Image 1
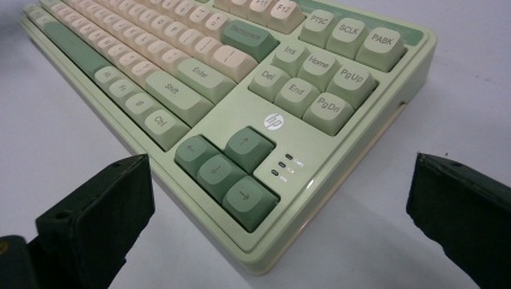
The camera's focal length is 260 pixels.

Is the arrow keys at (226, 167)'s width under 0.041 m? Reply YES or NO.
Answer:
YES
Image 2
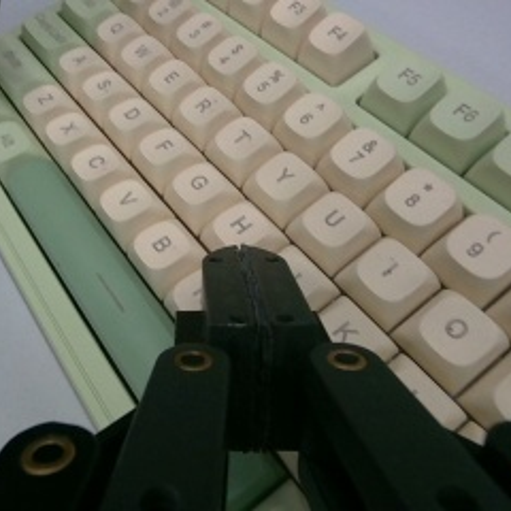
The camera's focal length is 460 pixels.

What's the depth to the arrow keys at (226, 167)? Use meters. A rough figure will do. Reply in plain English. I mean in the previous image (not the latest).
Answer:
The camera is 0.12 m from the arrow keys at (226, 167).
